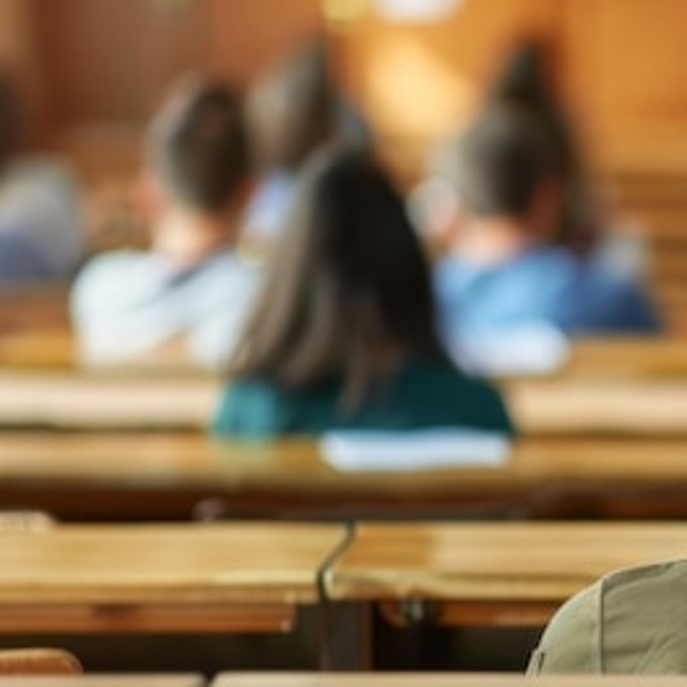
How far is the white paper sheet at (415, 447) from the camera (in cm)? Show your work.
Endpoints: (320, 452), (512, 447)
Actual size ≈ 30.9 cm
Size in the image = √((512 − 320)² + (452 − 447)²) = 192 px
Focal length ≈ 4870 px
Depth = focal length × actual size ÷ size in the image = 4870 × 30.9 ÷ 192 = 783.8 cm
